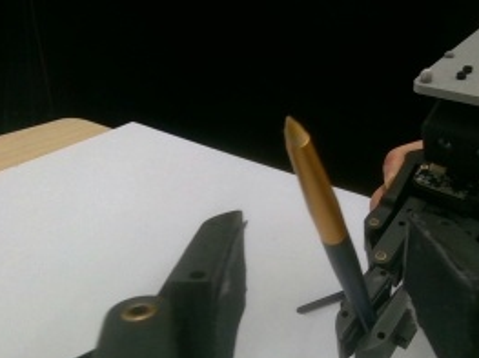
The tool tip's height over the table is 157 mm.
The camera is 216 mm above the table.
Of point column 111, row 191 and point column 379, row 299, point column 111, row 191 is lower.
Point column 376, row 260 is 117 mm above the table.
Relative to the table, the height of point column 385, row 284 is 116 mm.
